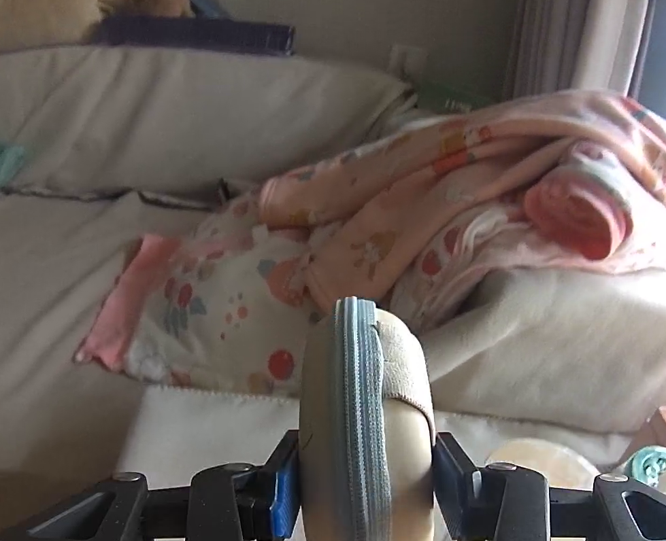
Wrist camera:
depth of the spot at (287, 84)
About 84.5cm.

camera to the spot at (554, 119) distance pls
Around 40.5cm.

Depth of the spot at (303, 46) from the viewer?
Somewhere near 103.4cm.

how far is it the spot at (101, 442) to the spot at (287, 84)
About 65.8cm.

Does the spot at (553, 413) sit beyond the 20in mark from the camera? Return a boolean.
False

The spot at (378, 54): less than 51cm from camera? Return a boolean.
False

